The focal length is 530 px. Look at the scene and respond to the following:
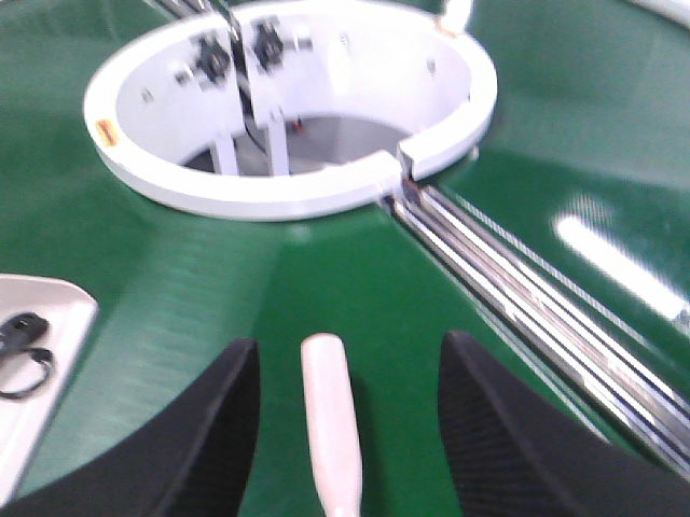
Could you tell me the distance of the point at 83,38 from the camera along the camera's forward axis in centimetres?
103.8

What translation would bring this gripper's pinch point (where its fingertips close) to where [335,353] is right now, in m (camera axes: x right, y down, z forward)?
(-0.007, 0.070, 0.345)

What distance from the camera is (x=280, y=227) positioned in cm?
66.0

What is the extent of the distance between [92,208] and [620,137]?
75.7 centimetres

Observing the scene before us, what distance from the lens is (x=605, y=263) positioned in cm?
62.4

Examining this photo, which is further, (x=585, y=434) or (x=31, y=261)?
(x=31, y=261)

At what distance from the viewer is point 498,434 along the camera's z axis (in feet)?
0.278

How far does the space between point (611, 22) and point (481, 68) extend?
1.370ft

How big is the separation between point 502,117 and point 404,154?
239mm

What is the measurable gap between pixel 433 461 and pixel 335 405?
0.102 m

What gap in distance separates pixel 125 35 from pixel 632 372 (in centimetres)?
102.4

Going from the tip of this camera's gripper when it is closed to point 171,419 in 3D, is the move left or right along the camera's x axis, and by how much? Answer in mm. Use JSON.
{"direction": "left", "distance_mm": 26}

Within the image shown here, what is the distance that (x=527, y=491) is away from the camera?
7.3cm

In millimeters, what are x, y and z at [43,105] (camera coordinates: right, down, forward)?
(-484, -218, 867)

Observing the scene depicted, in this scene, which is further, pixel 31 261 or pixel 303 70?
pixel 303 70

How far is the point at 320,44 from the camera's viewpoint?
3.555 ft

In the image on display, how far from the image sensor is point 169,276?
1.984 ft

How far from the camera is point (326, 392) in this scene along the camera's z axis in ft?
1.440

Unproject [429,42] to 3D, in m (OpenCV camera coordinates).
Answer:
(0.157, -0.364, 0.985)

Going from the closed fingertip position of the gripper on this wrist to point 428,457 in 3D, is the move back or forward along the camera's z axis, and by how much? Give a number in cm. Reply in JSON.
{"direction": "forward", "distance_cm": 33.7}

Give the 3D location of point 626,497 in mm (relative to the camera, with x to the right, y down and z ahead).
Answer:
(33, 30, 62)

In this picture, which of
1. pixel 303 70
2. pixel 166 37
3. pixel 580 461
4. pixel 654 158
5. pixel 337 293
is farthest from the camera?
pixel 303 70

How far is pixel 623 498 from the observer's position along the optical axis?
0.202 feet

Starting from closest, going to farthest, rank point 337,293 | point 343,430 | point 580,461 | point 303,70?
point 580,461
point 343,430
point 337,293
point 303,70

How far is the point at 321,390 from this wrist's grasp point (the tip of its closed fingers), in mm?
335

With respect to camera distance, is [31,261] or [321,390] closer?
[321,390]

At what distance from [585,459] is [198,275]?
569 millimetres
